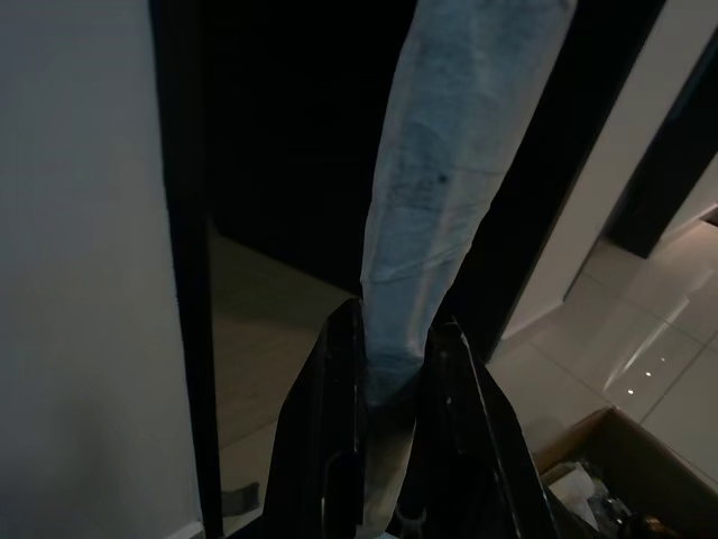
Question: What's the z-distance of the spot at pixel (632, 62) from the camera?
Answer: 0.773 m

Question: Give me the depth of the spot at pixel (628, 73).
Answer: 0.783 m

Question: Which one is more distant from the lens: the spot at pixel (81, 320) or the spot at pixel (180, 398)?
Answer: the spot at pixel (180, 398)

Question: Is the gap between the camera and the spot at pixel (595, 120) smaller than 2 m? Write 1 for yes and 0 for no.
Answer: 1

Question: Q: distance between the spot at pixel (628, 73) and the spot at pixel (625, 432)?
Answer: 0.678 m

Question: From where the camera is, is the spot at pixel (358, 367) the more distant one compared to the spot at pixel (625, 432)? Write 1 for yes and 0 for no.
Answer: 0

